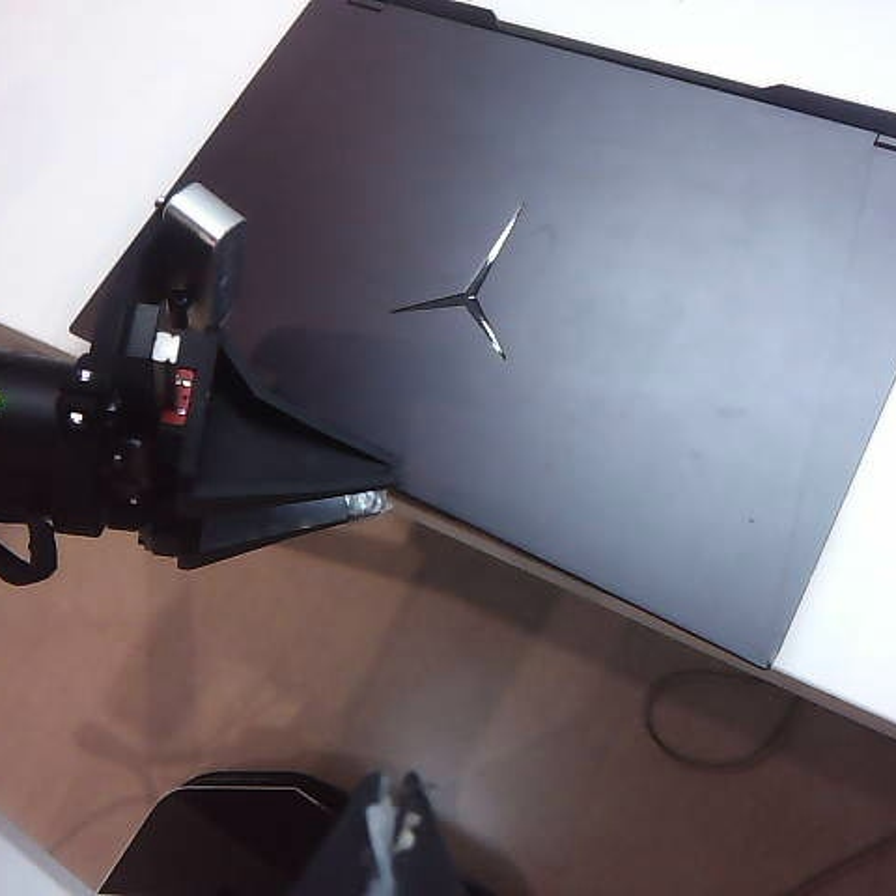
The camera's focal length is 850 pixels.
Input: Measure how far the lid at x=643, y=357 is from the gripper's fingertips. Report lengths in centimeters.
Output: approx 29.5 cm
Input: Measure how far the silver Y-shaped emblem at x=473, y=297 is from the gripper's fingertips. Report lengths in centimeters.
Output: approx 31.8 cm
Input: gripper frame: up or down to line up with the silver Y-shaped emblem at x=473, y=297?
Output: down
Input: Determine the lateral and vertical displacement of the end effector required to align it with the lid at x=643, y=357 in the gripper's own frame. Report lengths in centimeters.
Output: right 8.0 cm, then down 7.8 cm
